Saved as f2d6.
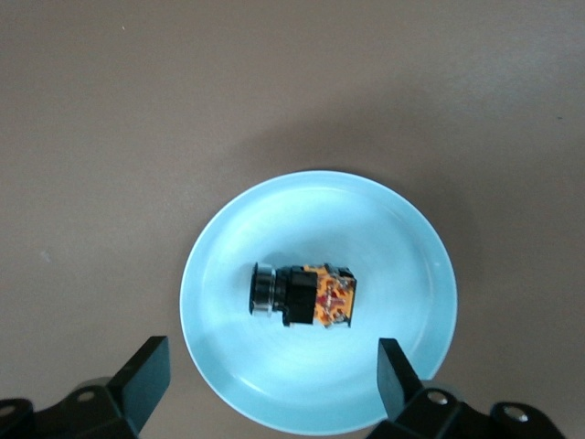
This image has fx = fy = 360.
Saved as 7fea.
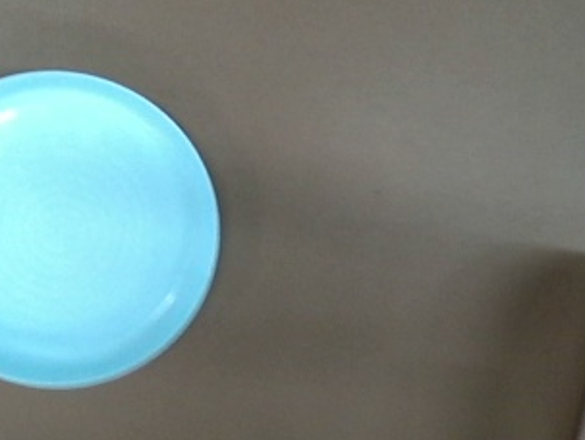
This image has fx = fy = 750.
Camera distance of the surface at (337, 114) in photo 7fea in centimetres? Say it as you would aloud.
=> forty-nine centimetres
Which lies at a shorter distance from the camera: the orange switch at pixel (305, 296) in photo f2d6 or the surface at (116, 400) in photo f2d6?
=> the surface at (116, 400) in photo f2d6
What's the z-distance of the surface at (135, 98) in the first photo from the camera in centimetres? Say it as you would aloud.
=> twenty-four centimetres
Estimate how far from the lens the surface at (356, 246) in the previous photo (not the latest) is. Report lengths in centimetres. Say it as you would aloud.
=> twenty-four centimetres
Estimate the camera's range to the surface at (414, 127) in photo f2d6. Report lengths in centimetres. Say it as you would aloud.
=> twenty-four centimetres
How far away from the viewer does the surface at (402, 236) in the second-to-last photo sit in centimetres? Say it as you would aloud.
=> twenty-four centimetres
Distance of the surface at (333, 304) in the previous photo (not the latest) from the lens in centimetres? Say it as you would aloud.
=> twenty-three centimetres
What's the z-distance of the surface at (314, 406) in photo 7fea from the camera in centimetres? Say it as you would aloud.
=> fifty-two centimetres
